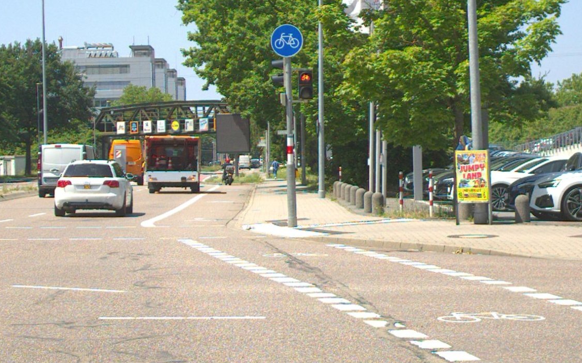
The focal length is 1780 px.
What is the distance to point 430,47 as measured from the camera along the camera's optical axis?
32531 millimetres

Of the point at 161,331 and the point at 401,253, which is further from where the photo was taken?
the point at 401,253

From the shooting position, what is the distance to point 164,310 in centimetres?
1577

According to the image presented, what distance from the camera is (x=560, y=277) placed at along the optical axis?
19.4 metres

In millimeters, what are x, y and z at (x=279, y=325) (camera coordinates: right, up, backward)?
(-96, -1162, -14404)

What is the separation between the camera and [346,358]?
12268 mm

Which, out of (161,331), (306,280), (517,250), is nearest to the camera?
(161,331)

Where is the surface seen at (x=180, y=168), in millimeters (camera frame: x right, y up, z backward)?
(-4521, 556, -72718)

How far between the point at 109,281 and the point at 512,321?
5.83 meters

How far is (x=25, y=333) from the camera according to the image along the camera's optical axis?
551 inches

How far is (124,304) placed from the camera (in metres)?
16.4

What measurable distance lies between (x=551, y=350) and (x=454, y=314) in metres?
2.61

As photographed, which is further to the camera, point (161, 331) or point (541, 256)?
point (541, 256)

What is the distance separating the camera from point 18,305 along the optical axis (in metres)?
16.3

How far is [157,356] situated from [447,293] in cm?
549

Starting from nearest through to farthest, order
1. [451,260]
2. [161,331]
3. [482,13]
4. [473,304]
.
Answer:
[161,331] → [473,304] → [451,260] → [482,13]

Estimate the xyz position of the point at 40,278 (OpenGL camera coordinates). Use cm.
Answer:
(-281, -108, -1990)

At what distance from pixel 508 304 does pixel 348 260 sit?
6829 mm

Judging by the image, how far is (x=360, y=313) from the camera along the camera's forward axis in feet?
50.6

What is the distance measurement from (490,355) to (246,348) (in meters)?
1.75

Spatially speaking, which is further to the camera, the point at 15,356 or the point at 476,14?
the point at 476,14

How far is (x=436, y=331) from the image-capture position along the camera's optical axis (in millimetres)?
13970

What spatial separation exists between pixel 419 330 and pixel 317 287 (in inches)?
168
